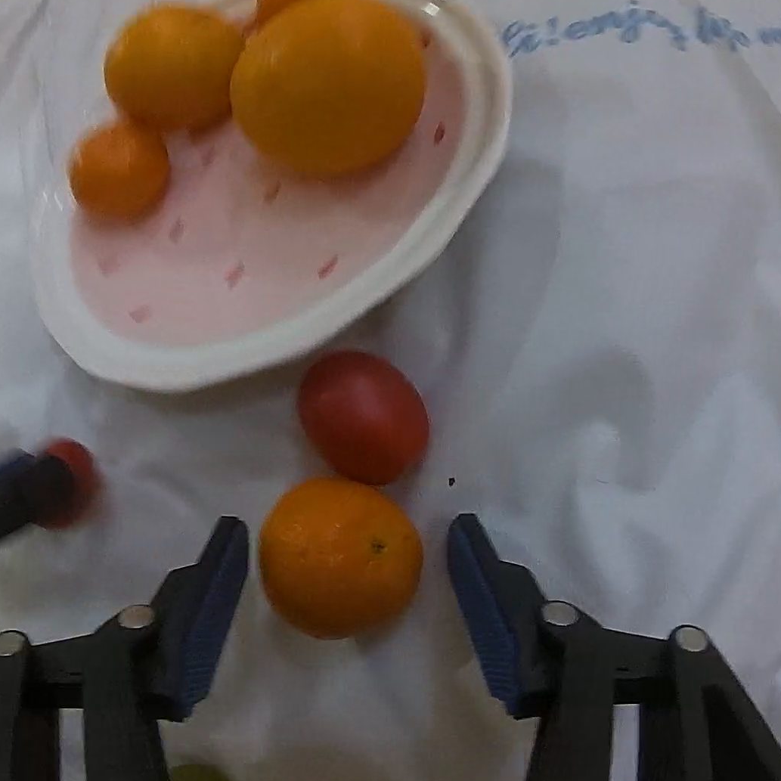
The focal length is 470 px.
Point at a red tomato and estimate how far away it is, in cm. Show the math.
Pixel: (364, 415)
Edge pixels: (317, 360), (406, 468)
Size in pixels = sqrt((406 - 317)**2 + (468 - 360)**2) = 140 px
True size ~ 3.7 cm
Depth = focal length * true size / size in pixels = 470 * 3.7 / 140 = 12.4 cm
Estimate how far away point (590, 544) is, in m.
0.104
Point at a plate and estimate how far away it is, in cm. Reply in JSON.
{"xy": [255, 261], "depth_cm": 15.3}
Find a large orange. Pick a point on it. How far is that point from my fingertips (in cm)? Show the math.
Where the fingertips would meet: pixel (353, 537), depth ~ 12.9 cm
Large orange: pixel (339, 552), depth ~ 10.5 cm
Forward = object depth - fingertip depth = 10.5 - 12.9 = -2.4 cm
Right of the fingertips ~ -0.3 cm
Down from the fingertips ~ -0.3 cm
Total distance = sqrt(forward**2 + right**2 + down**2) = sqrt((-2.4)**2 + (-0.3)**2 + (-0.3)**2) = 2.4 cm
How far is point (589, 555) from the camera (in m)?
0.104
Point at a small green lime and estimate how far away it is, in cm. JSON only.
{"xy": [196, 777], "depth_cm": 12.2}
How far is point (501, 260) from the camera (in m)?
0.118
